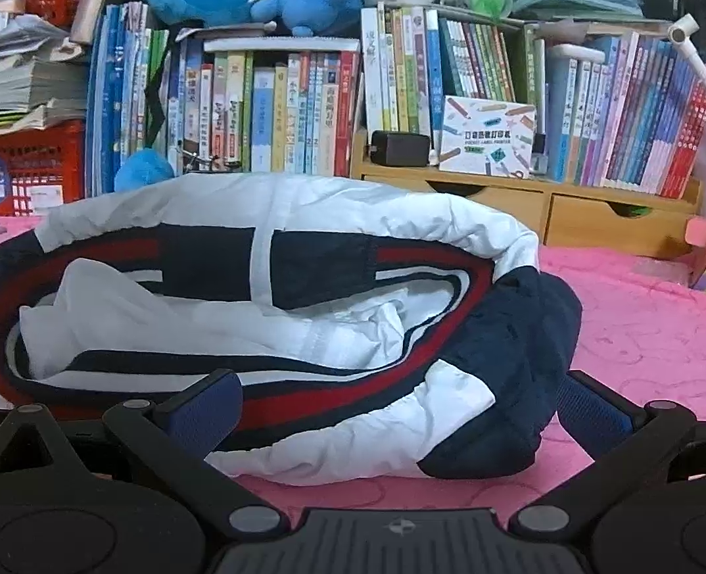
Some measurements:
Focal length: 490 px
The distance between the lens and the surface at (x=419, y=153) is 588 mm.
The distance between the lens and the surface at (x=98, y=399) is 203 mm.
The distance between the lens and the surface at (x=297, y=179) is 312 mm.
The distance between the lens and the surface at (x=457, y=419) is 213 mm.
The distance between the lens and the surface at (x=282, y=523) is 58 mm.
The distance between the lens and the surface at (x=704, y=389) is 303 mm.
